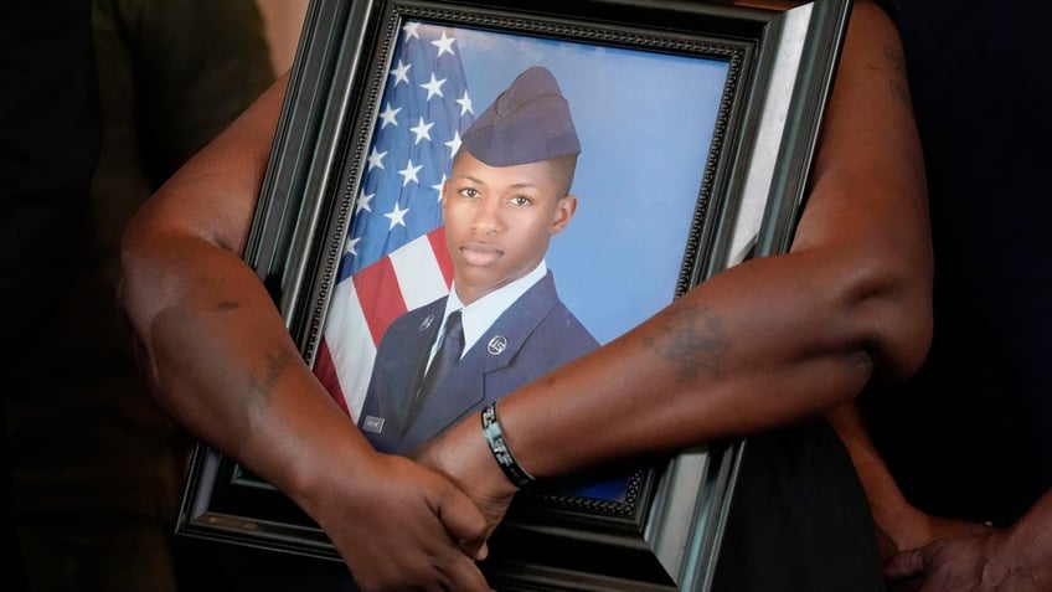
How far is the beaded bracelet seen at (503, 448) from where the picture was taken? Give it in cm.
176.7 cm.

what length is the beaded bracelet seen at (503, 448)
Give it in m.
0.063 m.

